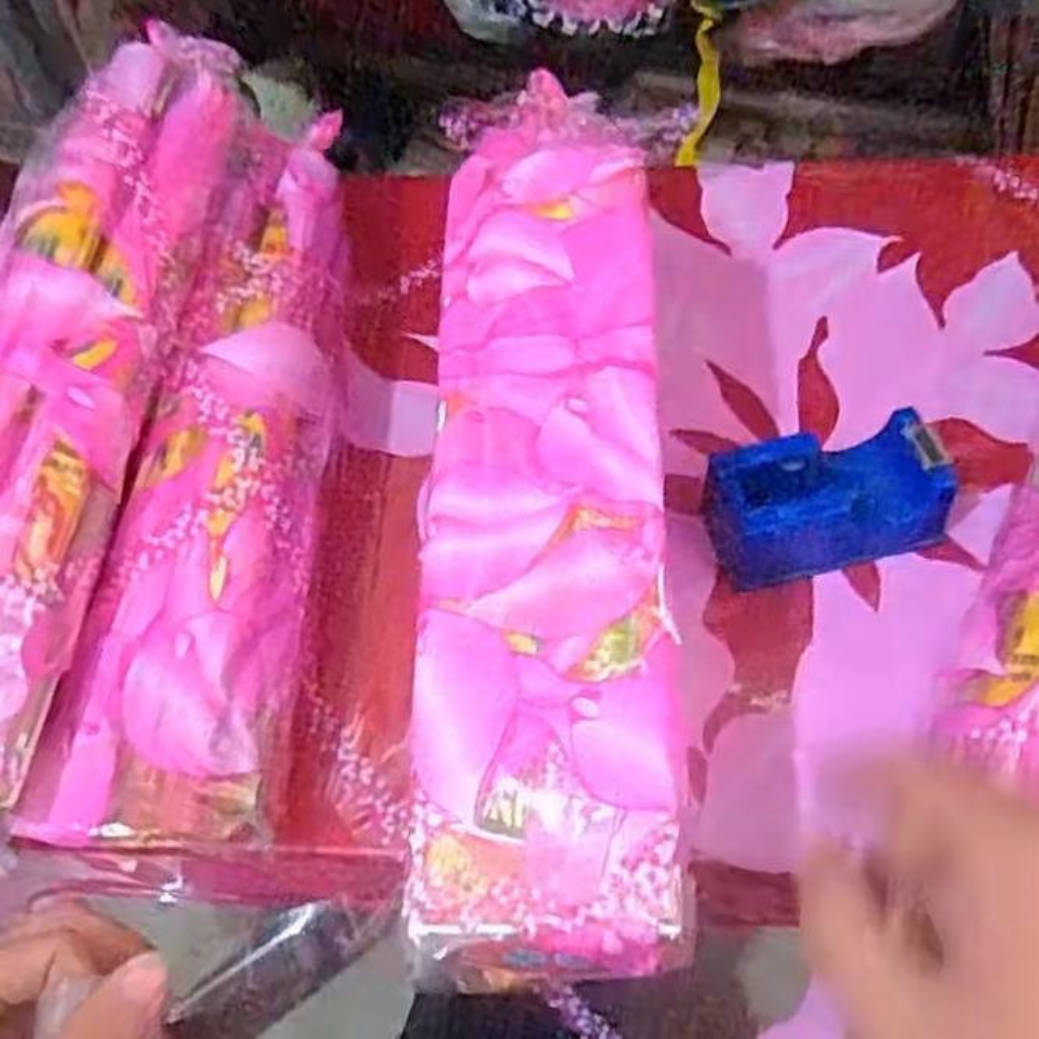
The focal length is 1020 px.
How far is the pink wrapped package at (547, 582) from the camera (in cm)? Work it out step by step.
Endpoints: (541, 69), (541, 980)
True span ≈ 33.8 cm
Span in pixels = 980 − 69 = 911 px
Depth = focal length × true span ÷ span in pixels = 1020 × 33.8 ÷ 911 = 37.8 cm
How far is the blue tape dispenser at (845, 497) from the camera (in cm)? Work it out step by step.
Endpoints: (706, 530), (954, 467)
True span ≈ 11.7 cm
Span in pixels = √((954 − 706)² + (530 − 467)²) = 256 px
Depth = focal length × true span ÷ span in pixels = 1020 × 11.7 ÷ 256 = 46.6 cm
